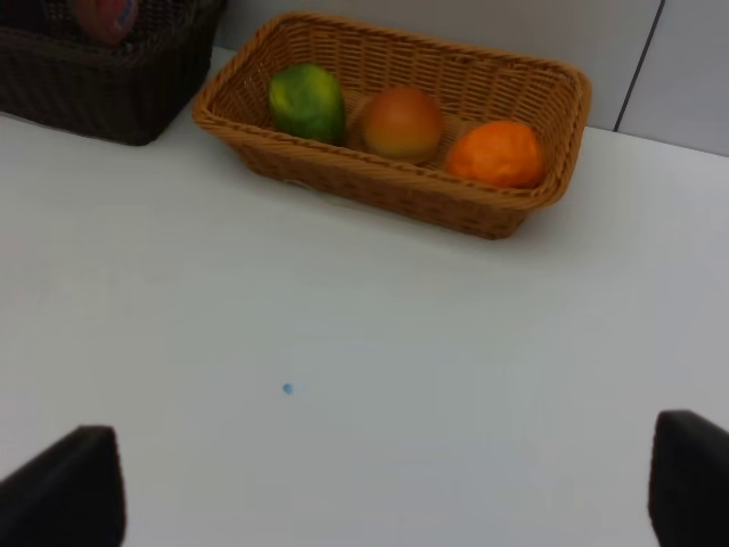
1. Locate the dark basket with one point.
(108, 96)
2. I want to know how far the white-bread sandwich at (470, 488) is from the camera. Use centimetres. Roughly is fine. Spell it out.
Not in view
3. depth of the surface at (635, 528)
Use centimetres. Roughly is fine. Spell it out.
Thirty-nine centimetres
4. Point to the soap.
No soap visible
5. Where in the image can you see the light basket?
(387, 176)
